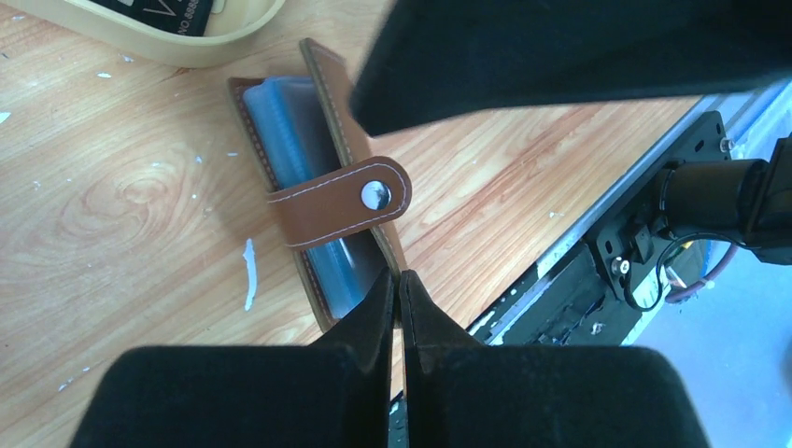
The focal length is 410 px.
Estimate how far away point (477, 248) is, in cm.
25.5
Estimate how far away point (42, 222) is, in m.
0.15
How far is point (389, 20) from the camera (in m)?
0.07
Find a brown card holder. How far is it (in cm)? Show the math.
Pixel: (322, 214)
Opposite edges: (269, 203), (384, 156)
Span in pixels = √((384 − 269)² + (203 − 156)²) = 124 px
Real span ≈ 4.0 cm
Distance from the camera = focal length × real span ÷ span in pixels = 410 × 4.0 ÷ 124 = 13.2 cm
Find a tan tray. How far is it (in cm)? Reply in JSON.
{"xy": [223, 46], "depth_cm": 14.1}
